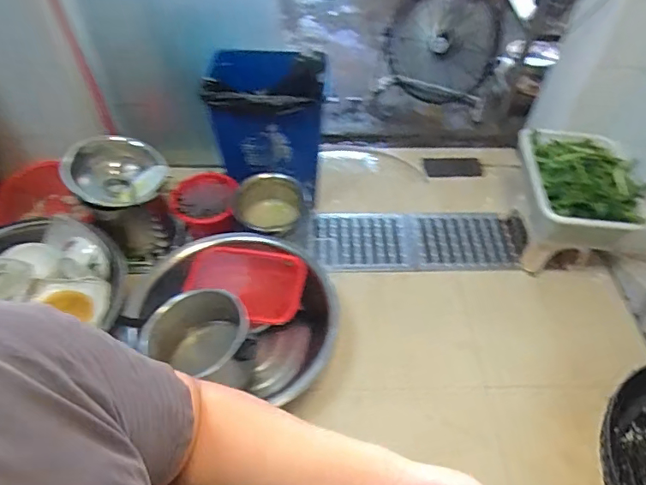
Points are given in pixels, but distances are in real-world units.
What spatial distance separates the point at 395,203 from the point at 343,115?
0.518 m

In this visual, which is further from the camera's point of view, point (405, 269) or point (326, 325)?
point (405, 269)

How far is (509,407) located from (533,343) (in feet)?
0.811

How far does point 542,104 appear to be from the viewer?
204.4cm

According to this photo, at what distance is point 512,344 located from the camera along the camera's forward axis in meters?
1.668

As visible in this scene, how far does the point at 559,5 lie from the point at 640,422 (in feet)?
7.054

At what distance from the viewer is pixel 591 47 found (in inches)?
70.00

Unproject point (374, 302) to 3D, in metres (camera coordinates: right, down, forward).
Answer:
(0.193, 0.222, 1.805)

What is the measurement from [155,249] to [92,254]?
22.0cm

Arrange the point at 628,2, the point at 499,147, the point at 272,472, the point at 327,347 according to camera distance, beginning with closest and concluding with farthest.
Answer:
the point at 272,472
the point at 327,347
the point at 628,2
the point at 499,147

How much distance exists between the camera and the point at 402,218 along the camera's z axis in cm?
200.7

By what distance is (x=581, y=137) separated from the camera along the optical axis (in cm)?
180.3

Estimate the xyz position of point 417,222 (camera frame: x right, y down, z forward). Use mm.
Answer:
(392, -83, 2006)

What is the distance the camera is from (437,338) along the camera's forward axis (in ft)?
5.647

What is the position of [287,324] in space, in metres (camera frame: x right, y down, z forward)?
(-0.111, 0.255, 1.511)

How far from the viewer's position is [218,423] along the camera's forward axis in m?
0.440

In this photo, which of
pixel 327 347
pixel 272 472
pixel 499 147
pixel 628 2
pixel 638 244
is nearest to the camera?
pixel 272 472

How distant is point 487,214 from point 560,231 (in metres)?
0.400

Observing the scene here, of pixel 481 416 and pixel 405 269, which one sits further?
pixel 405 269

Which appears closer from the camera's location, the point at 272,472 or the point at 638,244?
the point at 272,472

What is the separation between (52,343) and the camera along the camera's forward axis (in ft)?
0.853

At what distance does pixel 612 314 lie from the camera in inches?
63.65

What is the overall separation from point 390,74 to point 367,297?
1.455 meters
